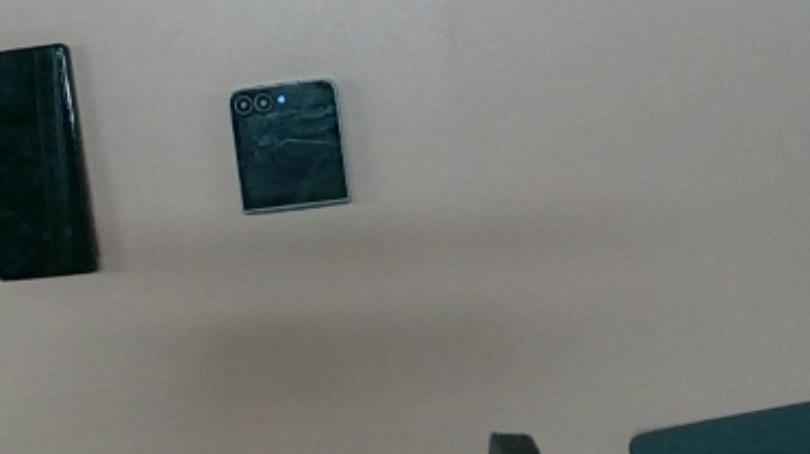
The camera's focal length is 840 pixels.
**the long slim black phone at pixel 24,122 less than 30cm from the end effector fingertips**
No

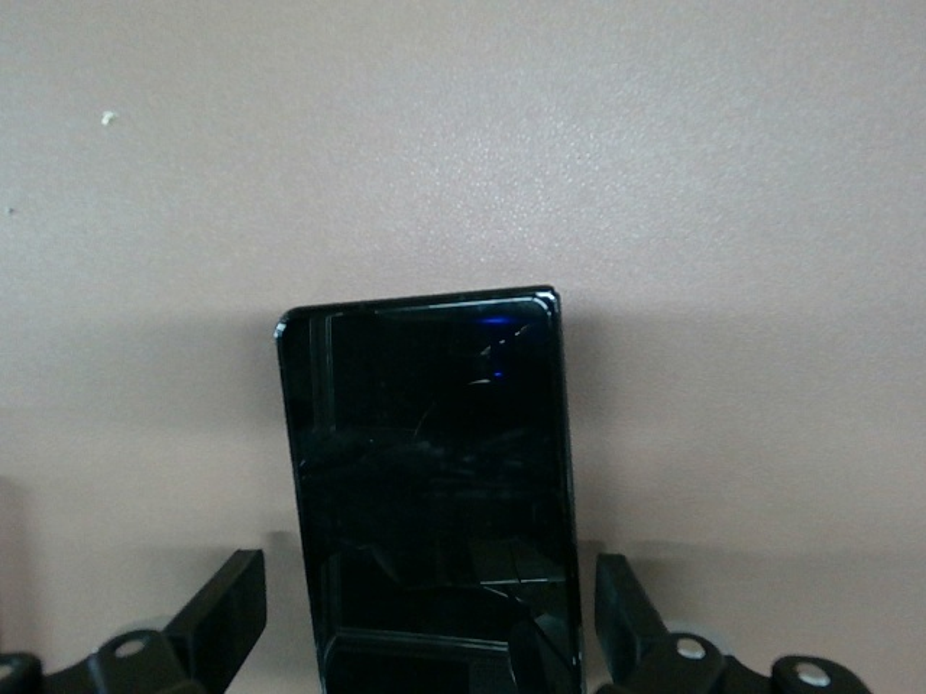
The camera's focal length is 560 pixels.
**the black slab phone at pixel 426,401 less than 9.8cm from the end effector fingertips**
Yes

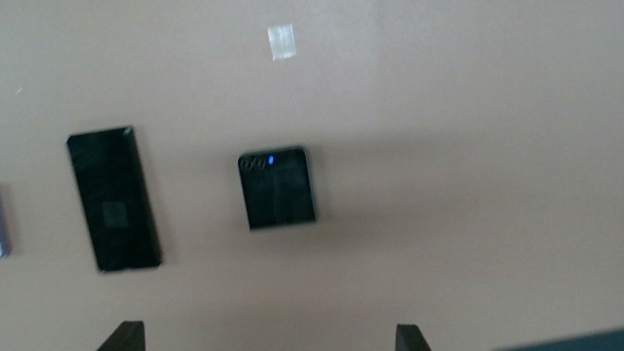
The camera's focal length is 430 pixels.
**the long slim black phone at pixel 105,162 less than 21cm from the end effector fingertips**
No

